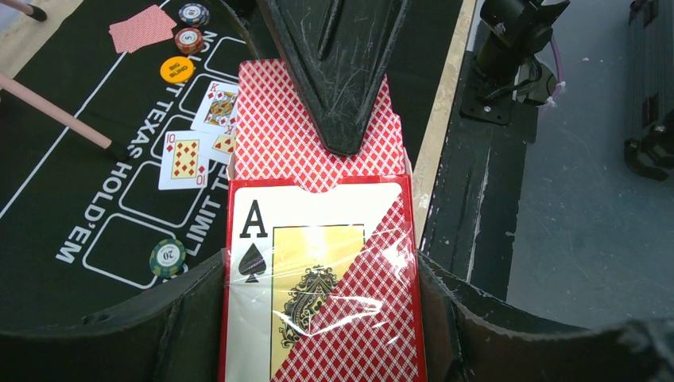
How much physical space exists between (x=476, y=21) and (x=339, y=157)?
581mm

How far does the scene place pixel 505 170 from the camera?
466 mm

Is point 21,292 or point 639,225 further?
point 639,225

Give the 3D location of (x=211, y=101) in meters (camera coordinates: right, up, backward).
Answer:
(-0.190, 0.135, -0.495)

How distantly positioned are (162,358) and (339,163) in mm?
77

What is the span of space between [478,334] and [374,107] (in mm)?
86

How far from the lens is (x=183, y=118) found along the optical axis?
0.48 metres

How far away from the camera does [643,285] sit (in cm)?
41.5

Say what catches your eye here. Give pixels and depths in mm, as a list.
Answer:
- card box (318,286): 107 mm
- orange button (176,70): 512 mm
- deck (278,135): 125 mm
- king (214,107): 491 mm

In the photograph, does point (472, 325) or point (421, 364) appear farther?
point (421, 364)

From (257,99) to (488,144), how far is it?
42.8 cm

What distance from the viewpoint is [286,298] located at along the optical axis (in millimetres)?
107

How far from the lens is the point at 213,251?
0.41 meters

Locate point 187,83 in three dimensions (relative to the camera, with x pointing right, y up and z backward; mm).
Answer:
(-230, 163, -505)

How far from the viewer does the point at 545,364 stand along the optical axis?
1.96 inches

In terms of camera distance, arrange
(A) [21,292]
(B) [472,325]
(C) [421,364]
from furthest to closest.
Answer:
(A) [21,292]
(C) [421,364]
(B) [472,325]

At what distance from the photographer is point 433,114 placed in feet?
1.65

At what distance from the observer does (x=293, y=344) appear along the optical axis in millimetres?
103
